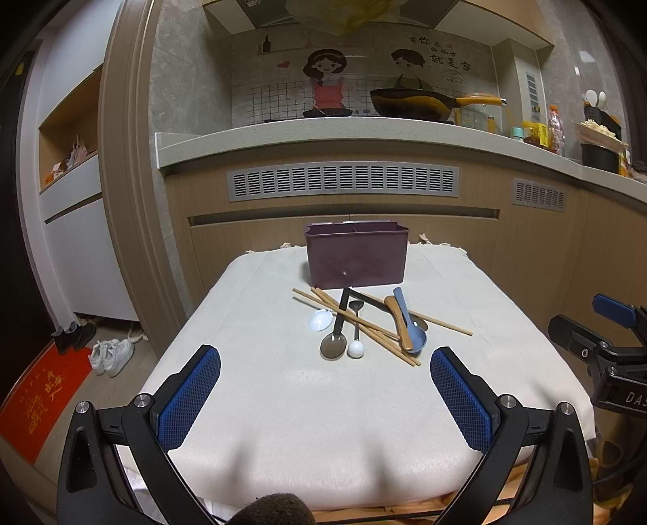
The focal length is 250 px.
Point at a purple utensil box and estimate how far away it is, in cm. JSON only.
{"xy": [351, 252], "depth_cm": 43.7}
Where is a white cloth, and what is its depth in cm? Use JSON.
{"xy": [342, 433], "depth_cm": 20.4}
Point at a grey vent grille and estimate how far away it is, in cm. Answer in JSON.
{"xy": [313, 177], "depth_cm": 56.6}
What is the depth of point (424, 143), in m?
0.51
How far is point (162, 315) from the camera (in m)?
0.60
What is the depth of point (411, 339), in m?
0.31
